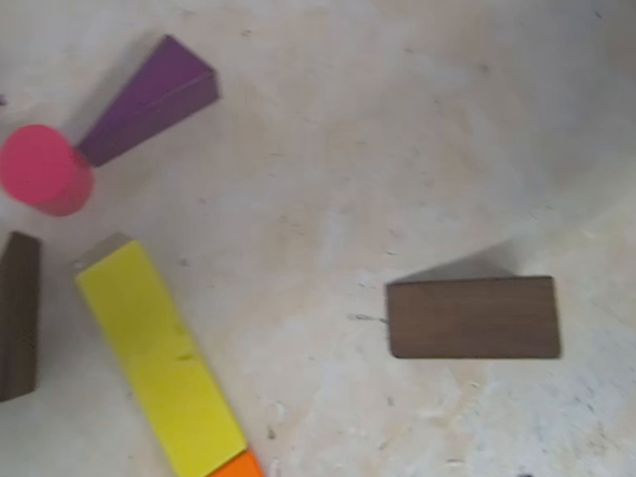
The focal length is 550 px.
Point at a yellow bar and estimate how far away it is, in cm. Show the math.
Position in the image: (124, 292)
Edges: (129, 380), (194, 346)
Size in the image = √((194 - 129)² + (380 - 346)²) = 73 px
Physical size ≈ 2.8 cm
Depth = focal length · physical size / size in the image = 550 · 2.8 / 73 = 21.1 cm
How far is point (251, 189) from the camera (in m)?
0.239
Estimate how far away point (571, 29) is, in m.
0.253
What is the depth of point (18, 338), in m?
0.213
